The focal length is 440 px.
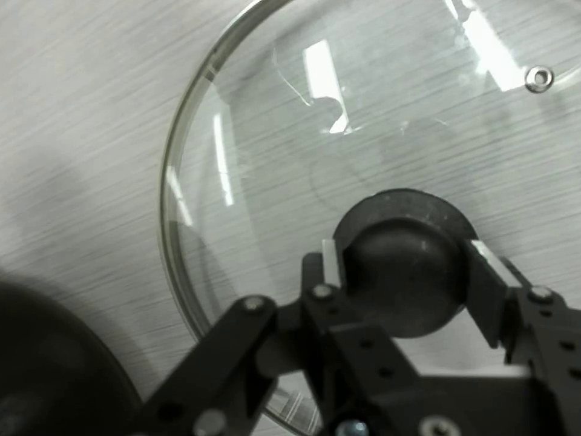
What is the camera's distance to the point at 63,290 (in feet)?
1.019

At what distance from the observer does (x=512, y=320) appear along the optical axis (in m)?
0.128

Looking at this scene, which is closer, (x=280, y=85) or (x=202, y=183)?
(x=280, y=85)

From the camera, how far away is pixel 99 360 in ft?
0.912

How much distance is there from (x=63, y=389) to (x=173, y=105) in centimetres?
16.5

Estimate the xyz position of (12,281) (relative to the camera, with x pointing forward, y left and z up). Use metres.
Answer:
(0.325, 0.194, -0.045)

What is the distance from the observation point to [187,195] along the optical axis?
254 mm

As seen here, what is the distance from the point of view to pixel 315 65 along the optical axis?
0.693ft

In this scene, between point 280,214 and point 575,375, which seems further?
point 280,214

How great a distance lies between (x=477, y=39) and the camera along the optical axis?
0.185 metres

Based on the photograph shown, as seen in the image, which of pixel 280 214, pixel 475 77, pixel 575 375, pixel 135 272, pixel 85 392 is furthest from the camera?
pixel 135 272

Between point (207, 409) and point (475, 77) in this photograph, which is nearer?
point (207, 409)

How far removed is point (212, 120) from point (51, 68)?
106 millimetres

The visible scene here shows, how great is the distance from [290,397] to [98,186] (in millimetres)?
172

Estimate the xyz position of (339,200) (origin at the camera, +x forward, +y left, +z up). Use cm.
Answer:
(22.4, -2.5, 0.9)

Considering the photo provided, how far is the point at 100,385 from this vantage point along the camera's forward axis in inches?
10.51

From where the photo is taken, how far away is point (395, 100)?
203 millimetres

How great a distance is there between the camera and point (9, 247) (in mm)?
317

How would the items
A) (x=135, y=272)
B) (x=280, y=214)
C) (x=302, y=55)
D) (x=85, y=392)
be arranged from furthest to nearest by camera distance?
(x=135, y=272) → (x=85, y=392) → (x=280, y=214) → (x=302, y=55)

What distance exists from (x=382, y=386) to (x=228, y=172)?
17.5cm

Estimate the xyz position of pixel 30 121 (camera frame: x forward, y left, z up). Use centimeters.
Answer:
(28.2, 15.8, 5.9)

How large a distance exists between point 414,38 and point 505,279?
0.116m

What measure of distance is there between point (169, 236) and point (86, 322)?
10.9cm
